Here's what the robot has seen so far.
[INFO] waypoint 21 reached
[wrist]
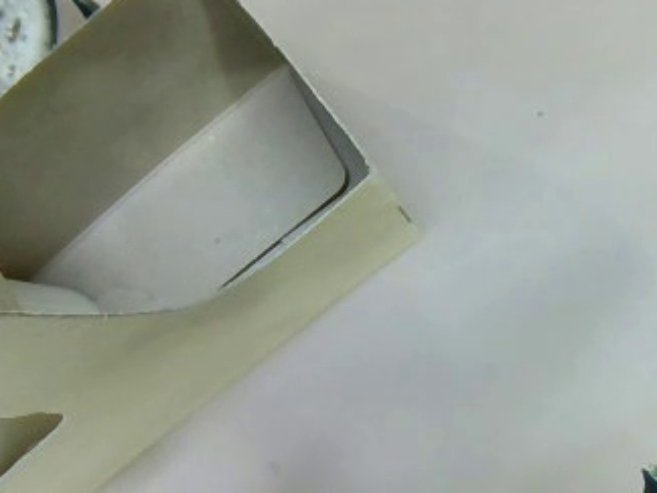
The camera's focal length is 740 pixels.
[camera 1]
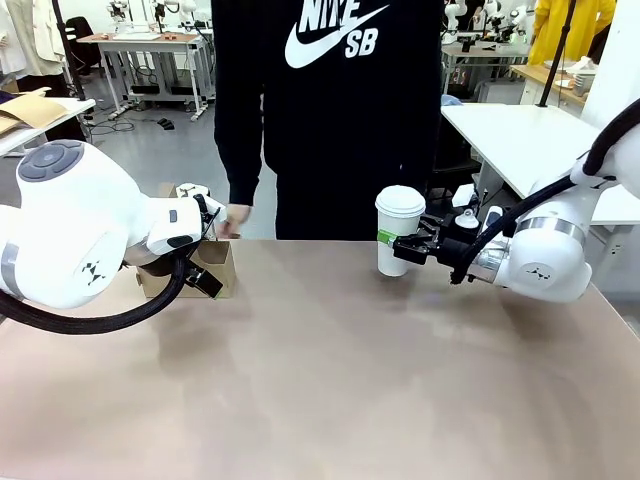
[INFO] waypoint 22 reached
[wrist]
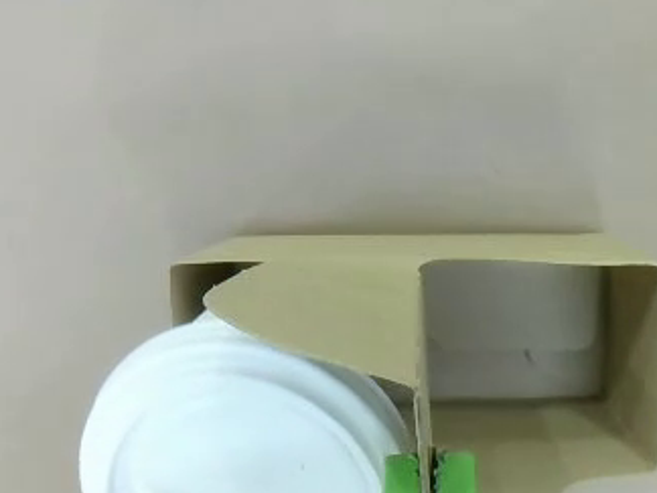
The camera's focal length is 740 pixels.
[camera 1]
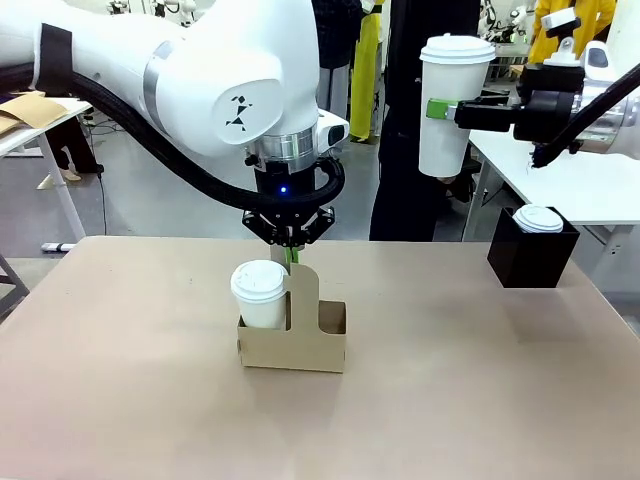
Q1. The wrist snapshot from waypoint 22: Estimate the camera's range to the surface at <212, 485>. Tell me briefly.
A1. Maybe 18.0 cm.

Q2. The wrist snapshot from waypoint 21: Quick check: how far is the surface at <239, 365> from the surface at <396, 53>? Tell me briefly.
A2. About 12.2 cm apart.

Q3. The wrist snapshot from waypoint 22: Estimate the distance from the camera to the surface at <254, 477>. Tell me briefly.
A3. 17.8 cm, roughly.

